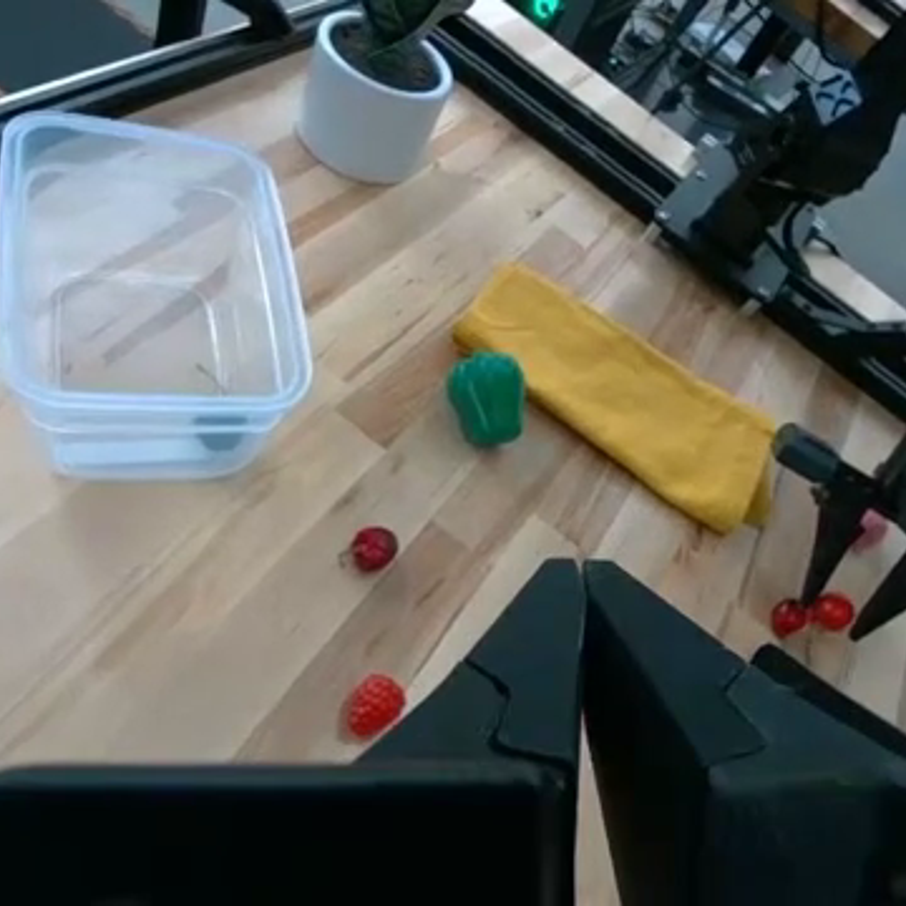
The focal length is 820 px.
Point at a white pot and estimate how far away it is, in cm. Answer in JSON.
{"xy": [366, 127], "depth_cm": 55.2}
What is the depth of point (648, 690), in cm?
7.2
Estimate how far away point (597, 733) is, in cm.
8.9
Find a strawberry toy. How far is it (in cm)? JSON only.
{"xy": [376, 703], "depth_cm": 36.2}
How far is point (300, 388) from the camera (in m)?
0.355
